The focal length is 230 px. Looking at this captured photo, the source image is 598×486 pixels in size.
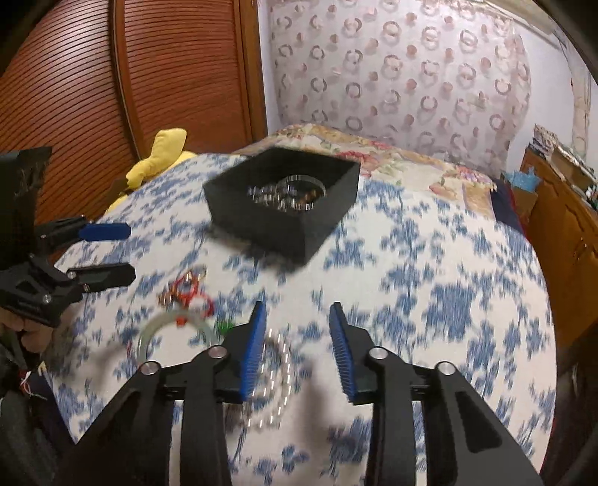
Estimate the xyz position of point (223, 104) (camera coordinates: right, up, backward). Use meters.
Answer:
(-0.392, 0.777, -0.983)

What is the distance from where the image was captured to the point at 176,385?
63 mm

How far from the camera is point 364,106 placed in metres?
1.625

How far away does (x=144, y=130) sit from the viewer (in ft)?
2.188

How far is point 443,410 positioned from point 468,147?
6.959 ft

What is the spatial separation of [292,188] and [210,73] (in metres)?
1.050

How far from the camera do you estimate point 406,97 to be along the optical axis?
1.399 m

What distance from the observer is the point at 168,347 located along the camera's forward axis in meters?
0.155

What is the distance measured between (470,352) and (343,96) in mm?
2090

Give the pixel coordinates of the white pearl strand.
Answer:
(276, 377)

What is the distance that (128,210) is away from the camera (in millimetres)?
317

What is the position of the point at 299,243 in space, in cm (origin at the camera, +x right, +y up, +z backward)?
(0.1, 0.7, -19.3)

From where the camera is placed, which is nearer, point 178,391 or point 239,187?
point 178,391

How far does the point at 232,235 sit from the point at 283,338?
13.4 centimetres

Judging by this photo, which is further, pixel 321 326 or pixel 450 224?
pixel 450 224

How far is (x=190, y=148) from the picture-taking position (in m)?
0.926

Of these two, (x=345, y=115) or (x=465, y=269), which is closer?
(x=465, y=269)

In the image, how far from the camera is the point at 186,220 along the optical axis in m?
0.277
